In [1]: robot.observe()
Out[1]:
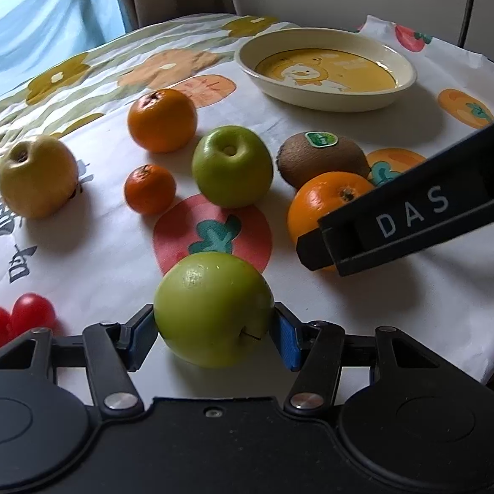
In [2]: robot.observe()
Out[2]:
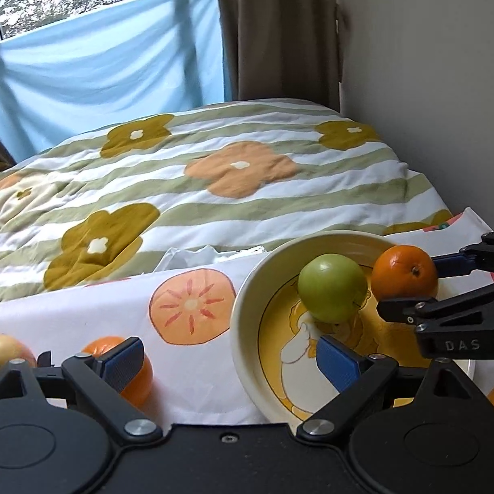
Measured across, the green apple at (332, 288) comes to 5.3 centimetres.
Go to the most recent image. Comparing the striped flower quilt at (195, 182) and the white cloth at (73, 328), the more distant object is the striped flower quilt.
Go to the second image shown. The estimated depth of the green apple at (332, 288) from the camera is 21.2 centimetres.
